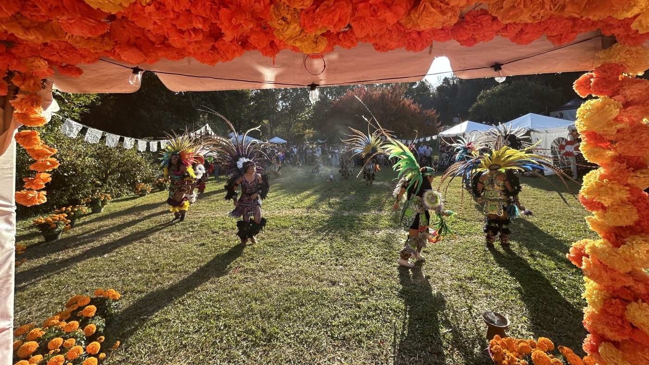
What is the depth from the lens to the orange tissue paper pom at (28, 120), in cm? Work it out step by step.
Edge pixels: (14, 117), (47, 121)
True span across the view: about 31.3 cm
Apparent span = sqrt((47 - 14)^2 + (121 - 117)^2) = 33 px
Focal length: about 250 px
Depth = focal length * true span / apparent span = 250 * 31.3 / 33 = 237.1 cm
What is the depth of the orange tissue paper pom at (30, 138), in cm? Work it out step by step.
Edge pixels: (15, 140), (40, 138)
True span across the view: about 25.9 cm
Apparent span = sqrt((40 - 15)^2 + (140 - 138)^2) = 25 px
Depth = focal length * true span / apparent span = 250 * 25.9 / 25 = 259.0 cm
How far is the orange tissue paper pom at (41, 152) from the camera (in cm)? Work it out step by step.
Edge pixels: (29, 155), (56, 149)
True span across the view: about 30.3 cm
Apparent span = sqrt((56 - 29)^2 + (155 - 149)^2) = 28 px
Depth = focal length * true span / apparent span = 250 * 30.3 / 28 = 270.5 cm
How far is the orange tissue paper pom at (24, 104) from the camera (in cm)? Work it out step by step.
Edge pixels: (10, 102), (41, 102)
True span across the view: about 29.6 cm
Apparent span = 41 - 10 = 31 px
Depth = focal length * true span / apparent span = 250 * 29.6 / 31 = 238.7 cm
